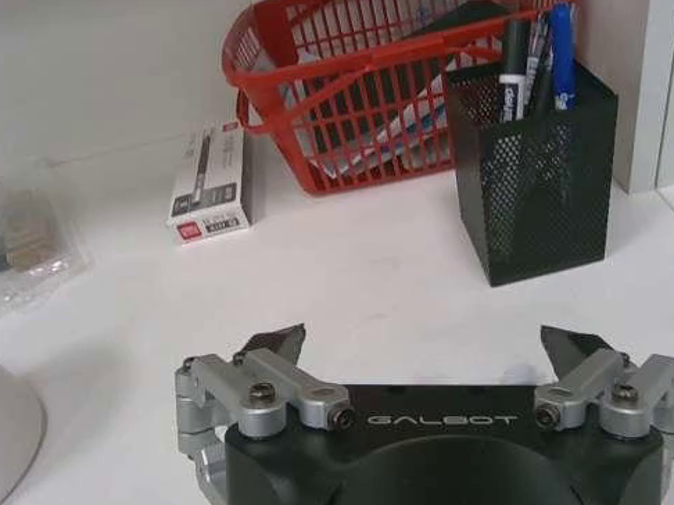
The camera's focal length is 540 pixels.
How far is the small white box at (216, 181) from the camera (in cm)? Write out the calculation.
Actual size ~ 6.3 cm
Endpoints: (175, 183), (250, 180)
Apparent size = sqrt((250 - 175)**2 + (183 - 180)**2) = 75 px
Depth = focal length * actual size / apparent size = 540 * 6.3 / 75 = 45.4 cm
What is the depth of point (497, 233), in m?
0.302
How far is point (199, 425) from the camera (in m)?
0.165
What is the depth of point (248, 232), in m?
0.413
